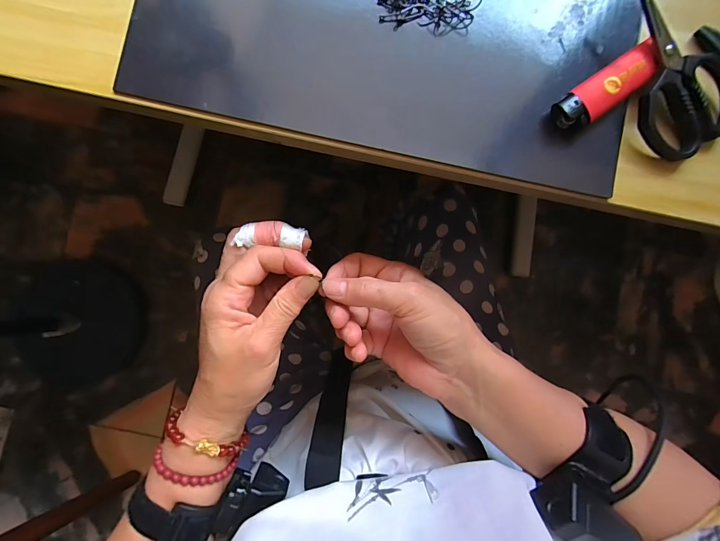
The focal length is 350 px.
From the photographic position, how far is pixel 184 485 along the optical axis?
0.247m

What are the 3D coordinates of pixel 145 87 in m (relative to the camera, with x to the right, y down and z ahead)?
(-0.369, -0.316, 0.624)

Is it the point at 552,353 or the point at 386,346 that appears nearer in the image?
the point at 386,346

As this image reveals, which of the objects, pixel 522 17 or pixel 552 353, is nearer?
pixel 522 17

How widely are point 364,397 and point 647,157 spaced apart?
0.332 metres

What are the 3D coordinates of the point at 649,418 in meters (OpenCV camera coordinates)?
(0.881, 0.449, 1.041)

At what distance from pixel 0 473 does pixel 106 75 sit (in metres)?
1.313

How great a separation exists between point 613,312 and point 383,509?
111.0cm

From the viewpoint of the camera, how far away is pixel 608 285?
3.445 ft

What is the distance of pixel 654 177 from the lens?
8.44 inches

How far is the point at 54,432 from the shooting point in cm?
99.4

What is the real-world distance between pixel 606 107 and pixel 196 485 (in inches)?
14.23

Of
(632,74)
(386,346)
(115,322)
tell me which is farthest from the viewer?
(115,322)

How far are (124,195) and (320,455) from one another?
1.050m

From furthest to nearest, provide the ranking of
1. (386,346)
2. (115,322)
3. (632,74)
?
(115,322) → (386,346) → (632,74)

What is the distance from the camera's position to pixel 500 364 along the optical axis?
0.786ft

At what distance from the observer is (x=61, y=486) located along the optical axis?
3.157ft

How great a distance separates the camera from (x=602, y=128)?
0.693ft

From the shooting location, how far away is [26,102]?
1030 millimetres

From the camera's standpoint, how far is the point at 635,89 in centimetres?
20.5

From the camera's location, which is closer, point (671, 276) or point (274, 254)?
point (274, 254)

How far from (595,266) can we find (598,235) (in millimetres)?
93

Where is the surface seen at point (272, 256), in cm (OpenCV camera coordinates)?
(-6.0, -1.0, 24.7)
